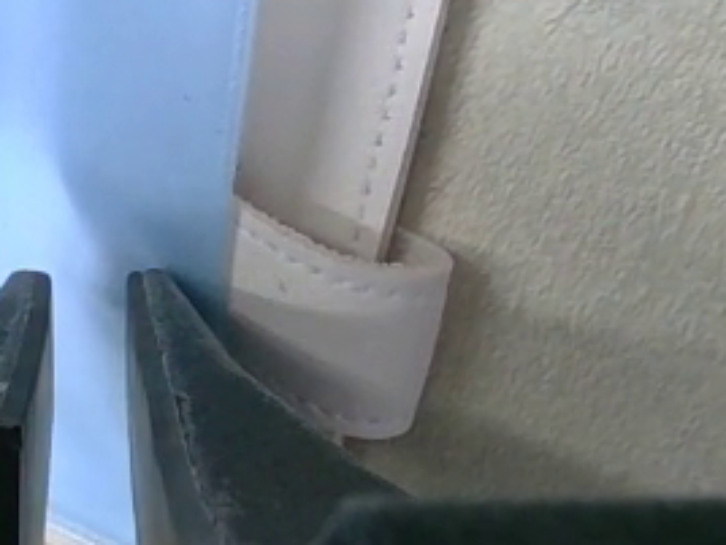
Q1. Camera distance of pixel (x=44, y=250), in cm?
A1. Around 15.4 cm.

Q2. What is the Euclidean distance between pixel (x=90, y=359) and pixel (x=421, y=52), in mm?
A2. Around 60 mm.

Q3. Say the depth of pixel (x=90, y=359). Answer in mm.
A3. Around 157 mm.

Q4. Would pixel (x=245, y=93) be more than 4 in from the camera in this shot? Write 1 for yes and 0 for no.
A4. 1

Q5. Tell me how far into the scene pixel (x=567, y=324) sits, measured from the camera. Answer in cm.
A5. Around 13.9 cm.

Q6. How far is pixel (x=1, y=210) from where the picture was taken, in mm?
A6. Around 155 mm.

